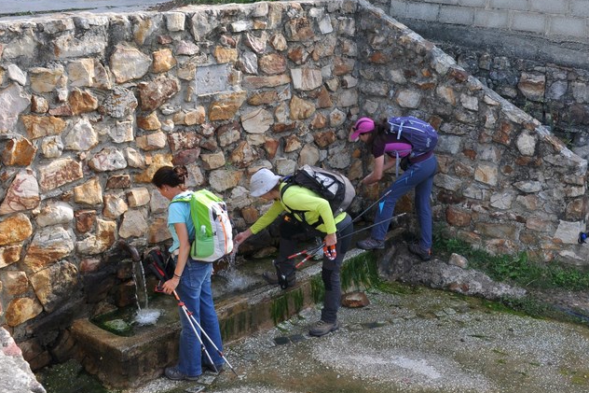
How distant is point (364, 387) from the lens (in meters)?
5.81

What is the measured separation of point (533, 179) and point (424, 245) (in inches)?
43.4

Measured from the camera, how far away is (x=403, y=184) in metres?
7.43

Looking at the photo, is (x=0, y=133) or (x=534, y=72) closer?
(x=0, y=133)

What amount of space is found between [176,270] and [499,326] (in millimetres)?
2766

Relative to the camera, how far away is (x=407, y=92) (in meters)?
7.82

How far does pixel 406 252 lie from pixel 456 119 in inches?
50.8

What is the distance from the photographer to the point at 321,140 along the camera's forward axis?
7864 mm

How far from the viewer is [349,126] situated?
26.7 feet

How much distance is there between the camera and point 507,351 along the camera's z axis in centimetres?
641

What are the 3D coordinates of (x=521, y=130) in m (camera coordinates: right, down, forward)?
(1.92, -0.56, 7.25)

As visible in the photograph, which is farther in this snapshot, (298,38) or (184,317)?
(298,38)

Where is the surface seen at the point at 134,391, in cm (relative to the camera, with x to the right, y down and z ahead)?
(-107, 130, 573)

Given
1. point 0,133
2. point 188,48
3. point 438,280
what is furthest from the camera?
point 438,280

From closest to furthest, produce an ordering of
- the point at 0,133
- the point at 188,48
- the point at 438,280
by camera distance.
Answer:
the point at 0,133, the point at 188,48, the point at 438,280

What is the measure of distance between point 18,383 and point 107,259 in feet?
11.9

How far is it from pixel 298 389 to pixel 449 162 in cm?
290

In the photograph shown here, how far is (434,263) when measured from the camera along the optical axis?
771 cm

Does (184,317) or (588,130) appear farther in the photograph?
(588,130)

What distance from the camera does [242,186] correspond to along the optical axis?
720 cm

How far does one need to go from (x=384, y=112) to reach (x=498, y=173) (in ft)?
4.03

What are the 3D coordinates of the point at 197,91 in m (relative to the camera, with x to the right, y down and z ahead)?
(-0.75, -0.81, 6.60)

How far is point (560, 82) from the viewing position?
7837 mm
